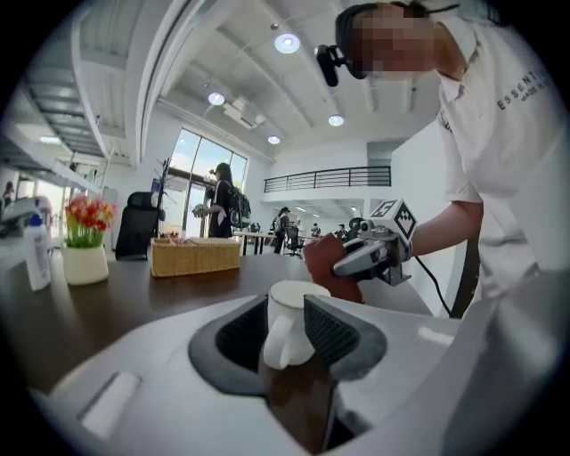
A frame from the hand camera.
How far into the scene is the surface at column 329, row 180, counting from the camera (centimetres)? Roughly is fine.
Approximately 544 centimetres
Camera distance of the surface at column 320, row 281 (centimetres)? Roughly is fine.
Approximately 21 centimetres
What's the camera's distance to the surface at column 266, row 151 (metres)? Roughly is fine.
Approximately 6.97 metres
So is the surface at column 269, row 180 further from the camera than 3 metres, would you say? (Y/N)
Y
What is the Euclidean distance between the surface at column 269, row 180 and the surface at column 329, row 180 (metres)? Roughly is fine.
Approximately 3.52 metres
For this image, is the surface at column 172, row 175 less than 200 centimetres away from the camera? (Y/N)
N
